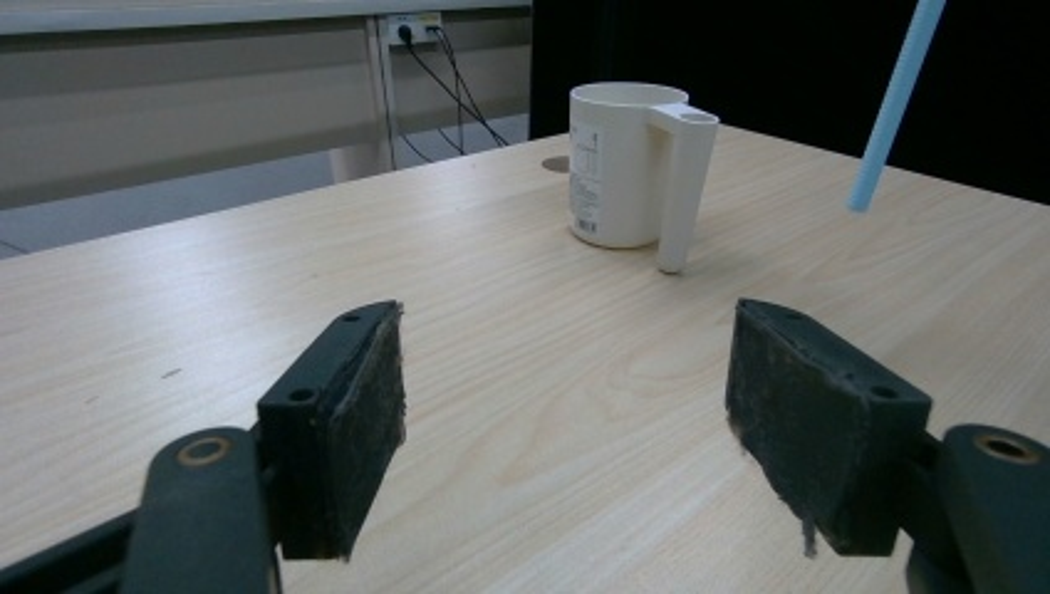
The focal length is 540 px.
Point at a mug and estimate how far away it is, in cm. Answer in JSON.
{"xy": [630, 162], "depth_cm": 33.3}
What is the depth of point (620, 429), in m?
0.232
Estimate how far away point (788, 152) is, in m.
0.561
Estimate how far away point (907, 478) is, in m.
0.067
